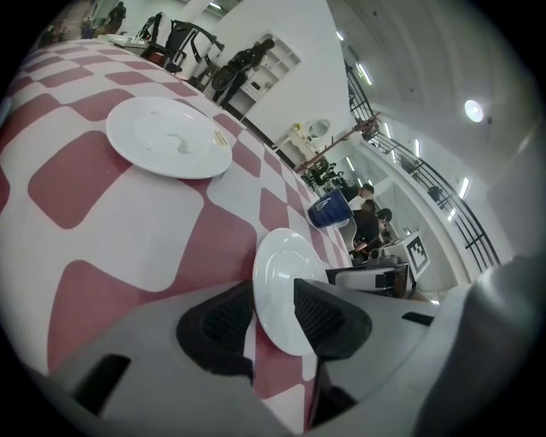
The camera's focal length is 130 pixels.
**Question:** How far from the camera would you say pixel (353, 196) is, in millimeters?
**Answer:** Estimated at 2036 millimeters.

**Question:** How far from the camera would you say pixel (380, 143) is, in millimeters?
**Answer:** Estimated at 4054 millimeters.

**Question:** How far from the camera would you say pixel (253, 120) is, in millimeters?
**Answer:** Estimated at 2705 millimeters.

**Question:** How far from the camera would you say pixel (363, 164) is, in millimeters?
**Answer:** Estimated at 4586 millimeters.

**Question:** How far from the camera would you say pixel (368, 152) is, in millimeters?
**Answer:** Estimated at 4084 millimeters.

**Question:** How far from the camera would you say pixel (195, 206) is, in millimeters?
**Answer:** Estimated at 105 millimeters.

